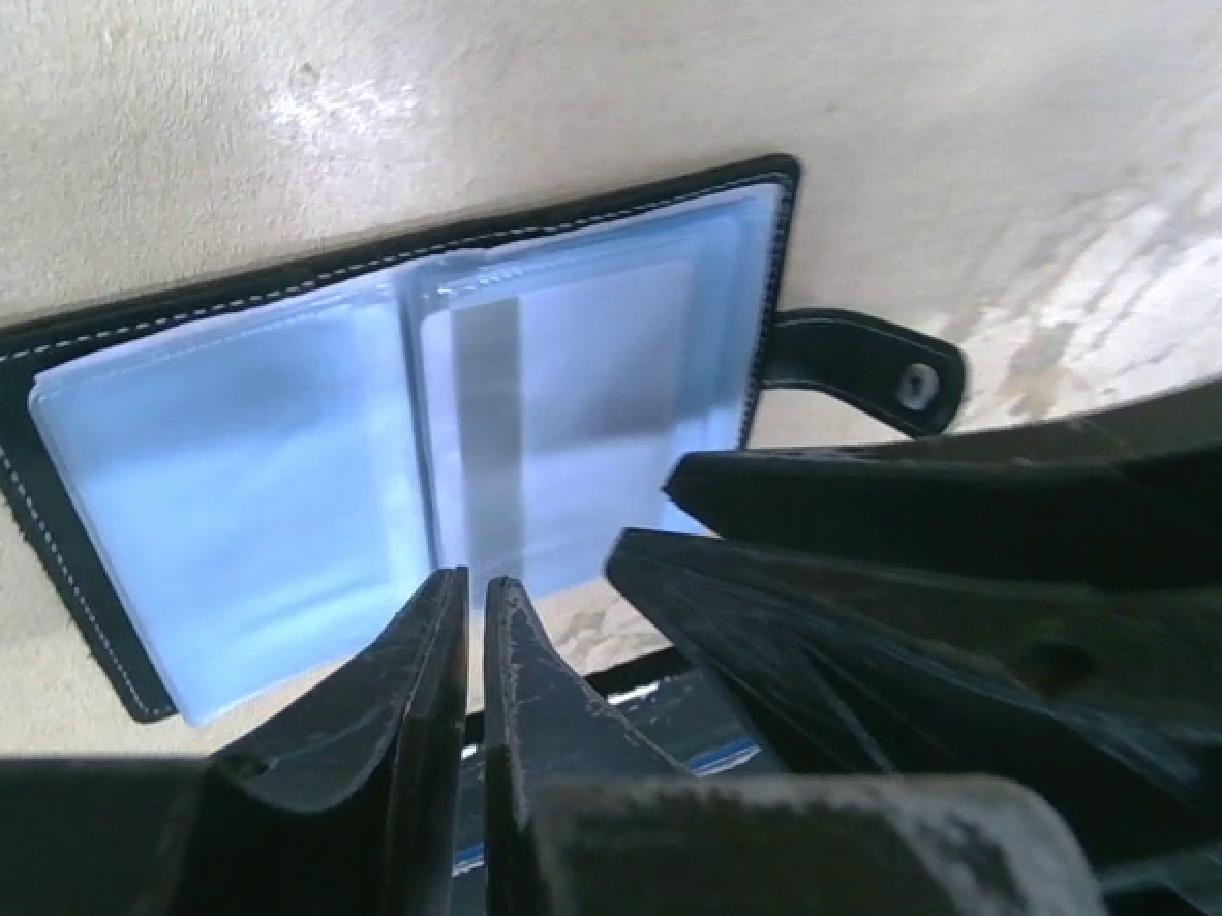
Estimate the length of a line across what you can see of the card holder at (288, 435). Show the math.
Physical size ≈ 15.4 cm
Edges: (35, 547), (778, 273)
Apparent size = √((778 − 35)² + (547 − 273)²) = 792 px
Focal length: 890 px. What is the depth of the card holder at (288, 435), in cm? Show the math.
Depth = focal length × physical size / apparent size = 890 × 15.4 / 792 = 17.3 cm
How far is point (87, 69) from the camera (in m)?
0.120
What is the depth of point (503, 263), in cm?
15.9
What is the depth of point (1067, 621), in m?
0.113
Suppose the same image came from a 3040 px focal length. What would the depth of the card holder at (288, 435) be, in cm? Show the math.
Depth = focal length × physical size / apparent size = 3040 × 15.4 / 792 = 59.1 cm
